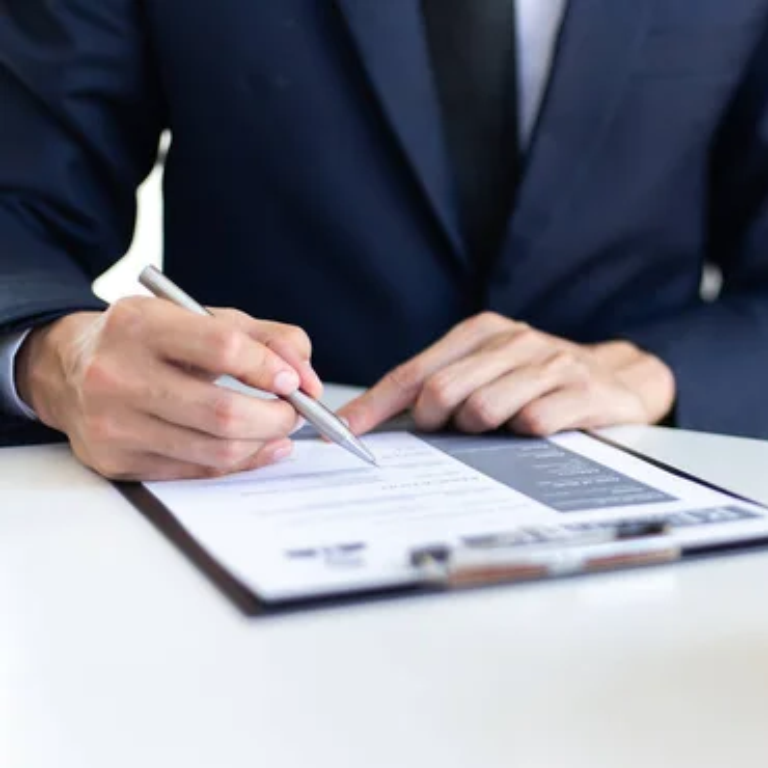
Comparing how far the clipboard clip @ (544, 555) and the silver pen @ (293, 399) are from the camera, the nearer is the clipboard clip.
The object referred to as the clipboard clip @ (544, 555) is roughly 9.0 centimeters long.
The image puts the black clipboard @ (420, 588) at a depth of 69.0 centimeters.
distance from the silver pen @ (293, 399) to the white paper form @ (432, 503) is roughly 9.5 centimeters
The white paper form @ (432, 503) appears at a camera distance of 78.8 centimeters.
